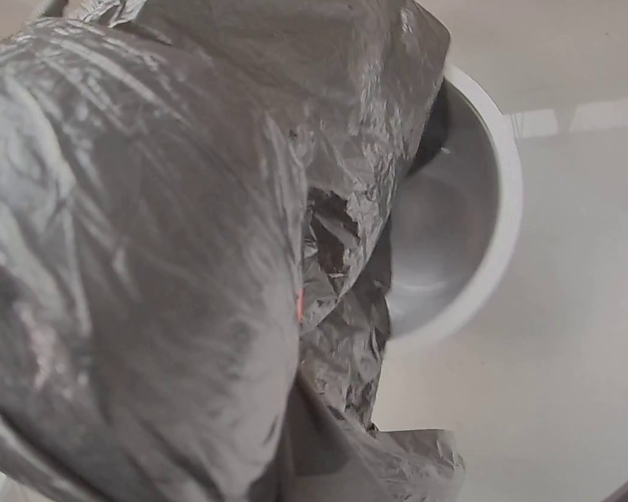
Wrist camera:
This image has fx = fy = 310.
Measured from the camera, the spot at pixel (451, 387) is 38.7 centimetres away.
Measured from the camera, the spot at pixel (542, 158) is 33.9 centimetres away.
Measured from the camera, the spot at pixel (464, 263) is 37.6 centimetres away.
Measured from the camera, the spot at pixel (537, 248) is 34.6 centimetres away.
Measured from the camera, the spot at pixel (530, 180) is 34.9 centimetres away.
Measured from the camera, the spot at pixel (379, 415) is 43.0 centimetres away.
